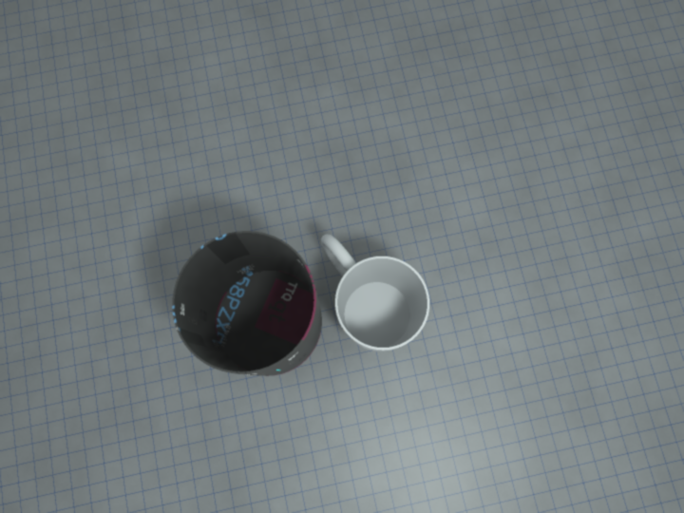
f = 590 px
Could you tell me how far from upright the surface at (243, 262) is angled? 1°
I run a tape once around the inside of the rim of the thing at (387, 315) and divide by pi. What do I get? 6.8 centimeters
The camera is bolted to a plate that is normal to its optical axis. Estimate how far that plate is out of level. 13°
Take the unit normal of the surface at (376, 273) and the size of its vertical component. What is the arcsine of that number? 5°
